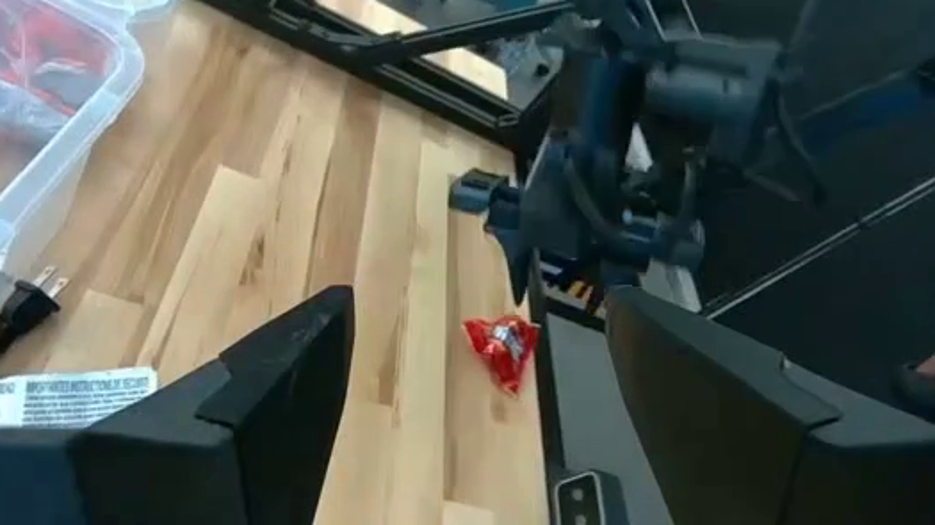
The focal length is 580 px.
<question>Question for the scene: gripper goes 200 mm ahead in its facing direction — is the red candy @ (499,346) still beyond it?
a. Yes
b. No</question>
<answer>a. Yes</answer>
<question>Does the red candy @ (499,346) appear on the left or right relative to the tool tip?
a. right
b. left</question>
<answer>a. right</answer>
